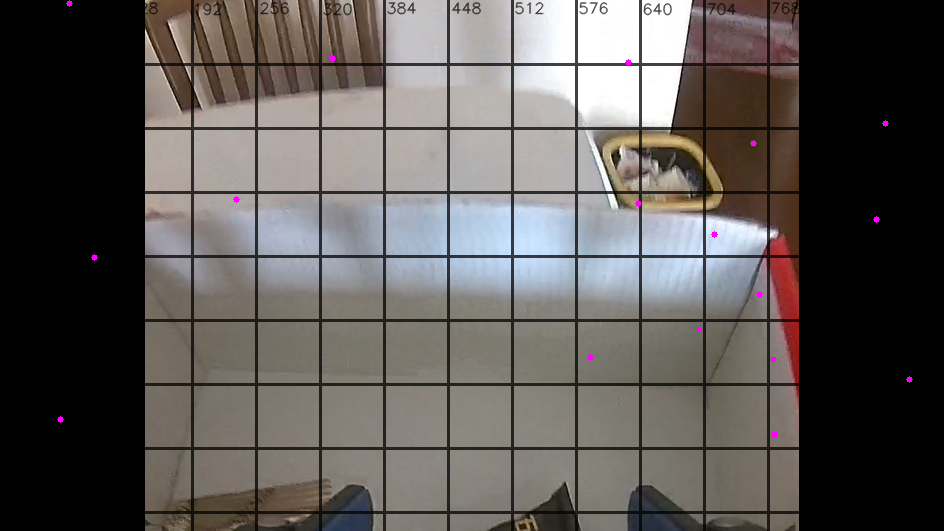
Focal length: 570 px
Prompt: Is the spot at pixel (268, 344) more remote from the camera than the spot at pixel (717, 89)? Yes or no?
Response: No

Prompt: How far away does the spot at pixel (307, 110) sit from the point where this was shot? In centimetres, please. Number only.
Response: 48.0

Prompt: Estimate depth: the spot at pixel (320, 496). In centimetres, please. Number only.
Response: 23.2

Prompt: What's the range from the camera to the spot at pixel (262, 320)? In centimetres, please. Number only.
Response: 25.9

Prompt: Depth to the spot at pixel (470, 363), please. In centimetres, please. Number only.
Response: 26.8

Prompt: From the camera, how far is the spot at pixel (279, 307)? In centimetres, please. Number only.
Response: 25.0

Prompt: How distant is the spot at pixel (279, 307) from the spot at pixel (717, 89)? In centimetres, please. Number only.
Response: 208.8

